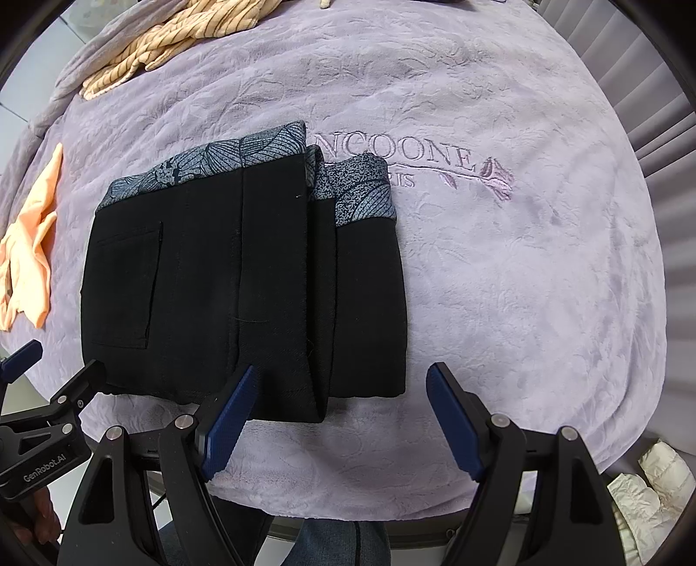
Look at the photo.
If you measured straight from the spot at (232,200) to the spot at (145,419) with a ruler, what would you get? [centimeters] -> About 24.2cm, straight-line.
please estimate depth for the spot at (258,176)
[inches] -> Maybe 6.5in.
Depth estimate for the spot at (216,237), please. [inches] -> I'd estimate 6.6in.
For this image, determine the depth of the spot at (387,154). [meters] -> 0.229m.
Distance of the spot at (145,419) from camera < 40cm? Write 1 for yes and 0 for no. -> 1
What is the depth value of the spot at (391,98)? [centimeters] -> Close to 22.8cm.
